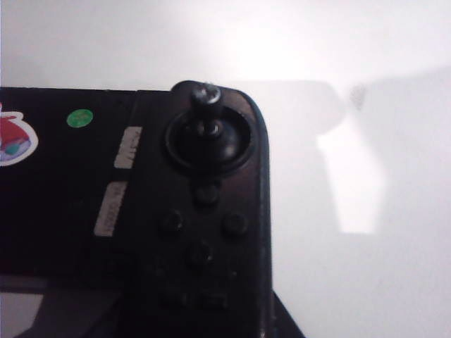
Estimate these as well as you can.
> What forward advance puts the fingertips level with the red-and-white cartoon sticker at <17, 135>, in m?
0.05 m from the fingertips.
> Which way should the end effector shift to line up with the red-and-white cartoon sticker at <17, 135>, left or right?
Easy: left.
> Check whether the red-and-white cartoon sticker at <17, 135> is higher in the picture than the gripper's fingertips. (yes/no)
Yes.
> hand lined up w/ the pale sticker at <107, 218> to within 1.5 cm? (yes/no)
no
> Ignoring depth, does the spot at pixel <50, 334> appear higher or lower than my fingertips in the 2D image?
In the 2D image, the spot at pixel <50, 334> appears lower than the fingertips.
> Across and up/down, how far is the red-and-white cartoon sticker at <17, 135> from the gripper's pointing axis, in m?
The sideways and vertical offset from the gripper's axis to the red-and-white cartoon sticker at <17, 135> is 0.07 m to the left and 0.03 m up.
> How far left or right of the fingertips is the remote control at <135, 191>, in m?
For the remote control at <135, 191>: 0.02 m to the left.
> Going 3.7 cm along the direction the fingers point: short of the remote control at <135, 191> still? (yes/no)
no
